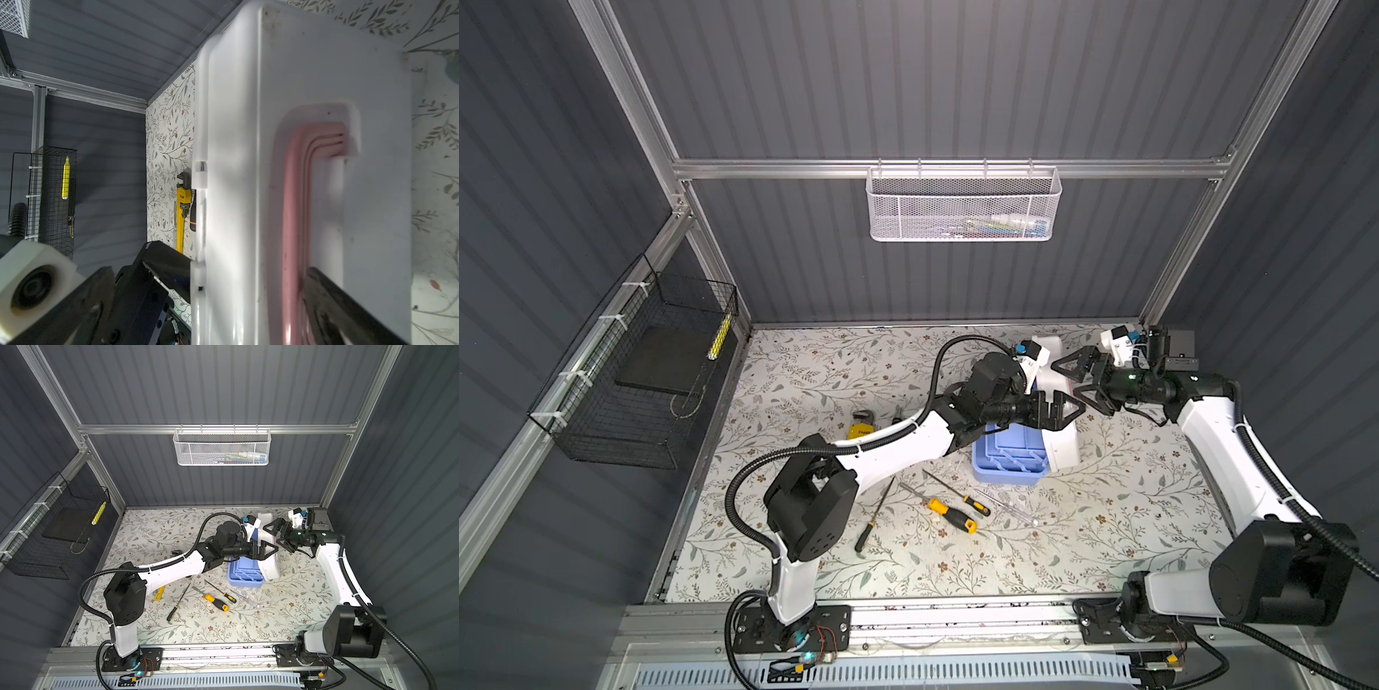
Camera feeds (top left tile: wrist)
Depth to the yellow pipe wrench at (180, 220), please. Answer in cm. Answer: About 55.7 cm.
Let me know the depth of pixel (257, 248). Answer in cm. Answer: The camera is 9.0 cm from pixel (257, 248).
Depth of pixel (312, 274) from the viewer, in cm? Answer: Around 9.2 cm.
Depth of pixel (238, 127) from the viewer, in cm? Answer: Depth: 9.4 cm.
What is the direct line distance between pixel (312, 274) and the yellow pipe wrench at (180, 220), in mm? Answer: ~507 mm
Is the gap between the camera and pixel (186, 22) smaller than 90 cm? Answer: Yes.
